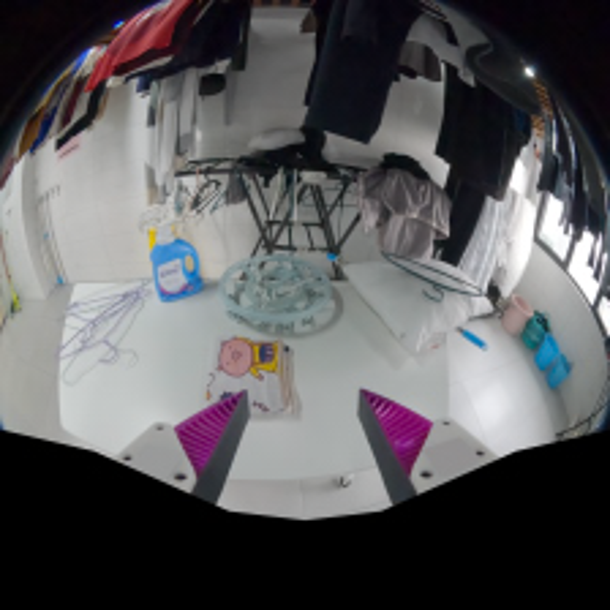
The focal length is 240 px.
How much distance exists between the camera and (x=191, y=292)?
2.240 feet

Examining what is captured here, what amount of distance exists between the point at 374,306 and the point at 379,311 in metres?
0.030

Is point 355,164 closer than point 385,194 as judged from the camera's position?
No

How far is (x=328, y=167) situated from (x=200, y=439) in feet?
4.378

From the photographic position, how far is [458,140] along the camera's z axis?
0.826 metres

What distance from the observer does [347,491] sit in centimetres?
88.6

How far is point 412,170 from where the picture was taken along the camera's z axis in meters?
1.095

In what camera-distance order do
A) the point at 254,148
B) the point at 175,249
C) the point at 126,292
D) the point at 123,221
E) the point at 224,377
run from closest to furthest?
the point at 224,377, the point at 175,249, the point at 126,292, the point at 254,148, the point at 123,221

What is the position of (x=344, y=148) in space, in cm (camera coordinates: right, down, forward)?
(27.9, -111.1, 142.2)

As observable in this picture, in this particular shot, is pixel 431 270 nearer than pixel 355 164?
Yes

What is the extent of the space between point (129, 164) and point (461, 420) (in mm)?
3008

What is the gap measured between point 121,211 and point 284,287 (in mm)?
1722

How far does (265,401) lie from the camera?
442mm

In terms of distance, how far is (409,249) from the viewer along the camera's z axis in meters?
1.260

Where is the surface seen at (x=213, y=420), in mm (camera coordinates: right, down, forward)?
(-50, 63, 111)

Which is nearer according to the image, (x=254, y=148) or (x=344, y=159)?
(x=254, y=148)

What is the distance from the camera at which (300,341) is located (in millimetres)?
597

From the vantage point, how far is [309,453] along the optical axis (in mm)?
373

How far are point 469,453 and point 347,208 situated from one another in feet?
6.004

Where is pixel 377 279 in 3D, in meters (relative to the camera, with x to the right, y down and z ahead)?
(0.211, -0.074, 0.678)

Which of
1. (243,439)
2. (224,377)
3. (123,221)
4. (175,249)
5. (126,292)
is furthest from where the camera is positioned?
(123,221)

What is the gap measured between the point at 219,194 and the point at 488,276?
212.2cm

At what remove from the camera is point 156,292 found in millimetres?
627
